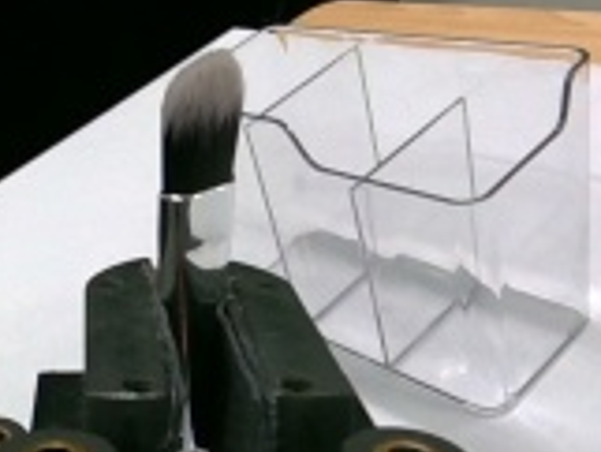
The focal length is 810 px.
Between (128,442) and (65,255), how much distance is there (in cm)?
35.8

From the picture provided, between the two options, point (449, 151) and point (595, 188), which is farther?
point (595, 188)

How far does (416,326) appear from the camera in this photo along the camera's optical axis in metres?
0.278

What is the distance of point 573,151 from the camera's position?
0.859ft

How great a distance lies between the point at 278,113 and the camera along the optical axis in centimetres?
31.5

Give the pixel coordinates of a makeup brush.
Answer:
(199, 136)

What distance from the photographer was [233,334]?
9.2 centimetres

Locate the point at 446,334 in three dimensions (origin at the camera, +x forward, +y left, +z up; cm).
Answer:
(27.1, -4.4, -3.5)

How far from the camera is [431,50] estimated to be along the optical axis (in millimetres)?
294

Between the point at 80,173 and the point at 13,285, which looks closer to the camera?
the point at 13,285

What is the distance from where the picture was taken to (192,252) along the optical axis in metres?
0.102

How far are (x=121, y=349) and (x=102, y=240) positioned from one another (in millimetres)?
349

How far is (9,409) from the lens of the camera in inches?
12.77

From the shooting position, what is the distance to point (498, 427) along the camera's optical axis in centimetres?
27.7

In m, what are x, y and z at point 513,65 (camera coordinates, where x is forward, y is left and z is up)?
(0.274, -0.062, 0.048)

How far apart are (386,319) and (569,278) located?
0.058 meters

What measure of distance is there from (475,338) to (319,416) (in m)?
0.191

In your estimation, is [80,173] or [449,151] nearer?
[449,151]
